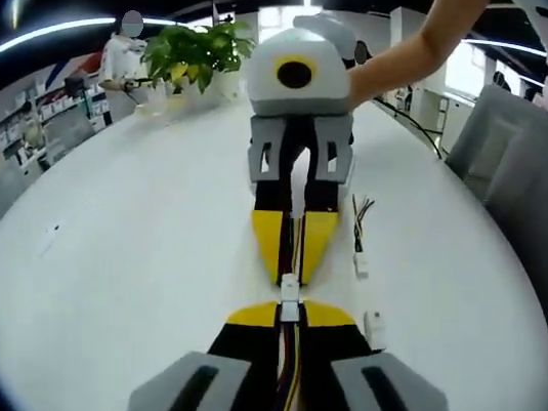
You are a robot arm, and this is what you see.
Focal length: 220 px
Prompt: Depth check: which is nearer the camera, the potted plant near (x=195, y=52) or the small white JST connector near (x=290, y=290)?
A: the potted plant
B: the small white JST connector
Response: B: the small white JST connector

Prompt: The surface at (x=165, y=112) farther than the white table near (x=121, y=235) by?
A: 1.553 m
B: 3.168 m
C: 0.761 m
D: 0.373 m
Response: D: 0.373 m

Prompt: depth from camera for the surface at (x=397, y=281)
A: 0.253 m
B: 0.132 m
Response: B: 0.132 m

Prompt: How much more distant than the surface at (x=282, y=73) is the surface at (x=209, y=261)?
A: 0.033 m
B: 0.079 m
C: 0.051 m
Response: A: 0.033 m

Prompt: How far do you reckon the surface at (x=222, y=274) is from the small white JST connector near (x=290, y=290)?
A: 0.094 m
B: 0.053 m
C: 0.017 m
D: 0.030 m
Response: B: 0.053 m

